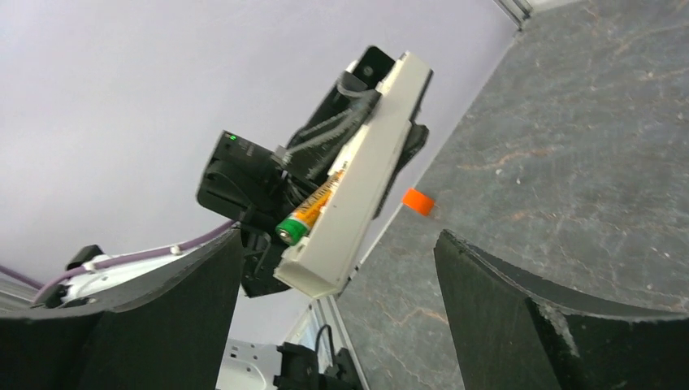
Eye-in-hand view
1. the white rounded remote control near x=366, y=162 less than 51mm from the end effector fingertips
Yes
